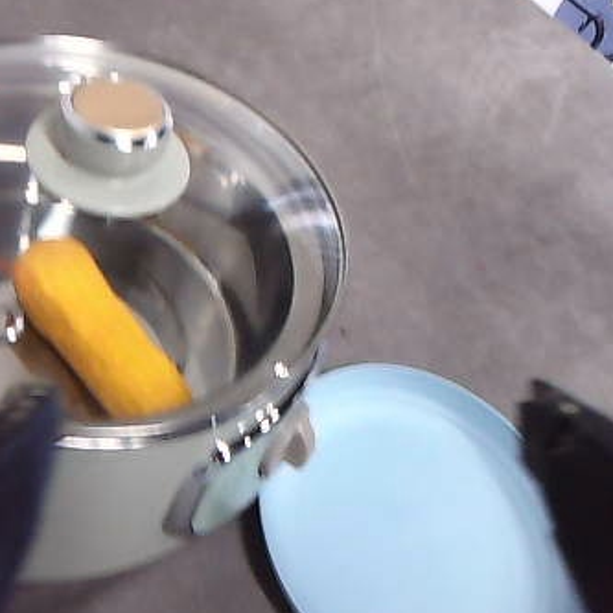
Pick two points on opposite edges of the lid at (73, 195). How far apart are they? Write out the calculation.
True size: about 18.3 cm
Edge pixels: (27, 380), (112, 46)
Apparent size = sqrt((112 - 27)^2 + (380 - 46)^2) = 345 px
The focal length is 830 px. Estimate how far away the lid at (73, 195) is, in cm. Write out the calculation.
Distance from the camera = focal length * true size / apparent size = 830 * 18.3 / 345 = 44.0 cm
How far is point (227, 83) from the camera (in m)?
0.720
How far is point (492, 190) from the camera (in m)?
0.743
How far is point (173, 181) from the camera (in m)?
0.357
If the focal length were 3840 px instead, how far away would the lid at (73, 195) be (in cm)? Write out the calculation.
Distance from the camera = focal length * true size / apparent size = 3840 * 18.3 / 345 = 203.7 cm
